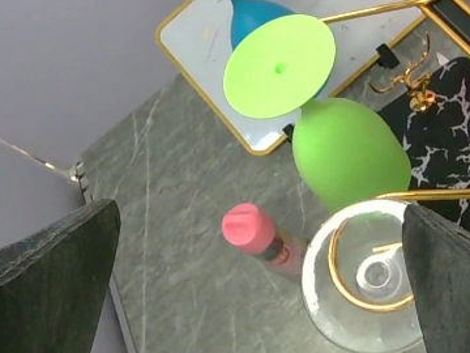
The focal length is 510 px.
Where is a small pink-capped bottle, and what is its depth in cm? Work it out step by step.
Location: (248, 229)
Edge pixels: (256, 257), (275, 226)
Apparent size = √((275 − 256)² + (257 − 226)²) = 36 px
Actual size ≈ 3.5 cm
Depth = focal length × actual size / apparent size = 510 × 3.5 / 36 = 49.6 cm
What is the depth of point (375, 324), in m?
0.210
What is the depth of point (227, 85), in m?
0.319
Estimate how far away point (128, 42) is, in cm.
73.5
